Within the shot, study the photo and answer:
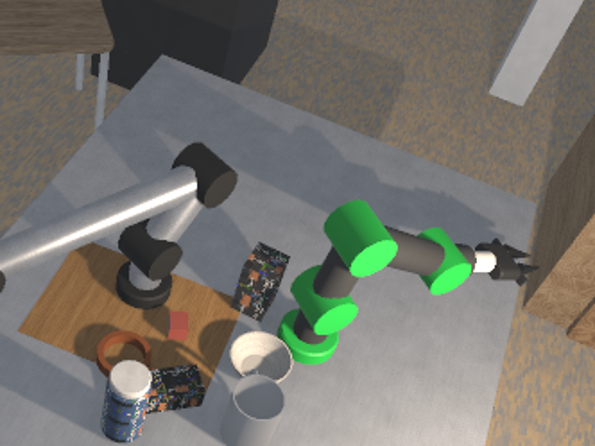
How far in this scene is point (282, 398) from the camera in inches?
52.52

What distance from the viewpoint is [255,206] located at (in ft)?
5.90

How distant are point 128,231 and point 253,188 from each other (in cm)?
44.9

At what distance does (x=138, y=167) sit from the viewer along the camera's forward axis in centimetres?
179.4

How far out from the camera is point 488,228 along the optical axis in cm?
194.2

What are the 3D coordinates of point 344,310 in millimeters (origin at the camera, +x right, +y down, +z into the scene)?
(82, 155, 1445)

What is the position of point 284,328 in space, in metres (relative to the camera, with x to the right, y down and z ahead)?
(-0.025, 0.199, 1.530)

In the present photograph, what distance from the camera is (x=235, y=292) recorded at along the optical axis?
60.82 inches

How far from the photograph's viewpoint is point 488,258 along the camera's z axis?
64.96 inches

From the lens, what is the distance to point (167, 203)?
139.6 cm

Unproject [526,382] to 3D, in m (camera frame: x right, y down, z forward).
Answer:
(0.721, 0.511, 2.658)

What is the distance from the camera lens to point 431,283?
1549 mm

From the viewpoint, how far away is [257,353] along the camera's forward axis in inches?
59.42

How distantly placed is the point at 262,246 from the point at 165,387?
338 millimetres
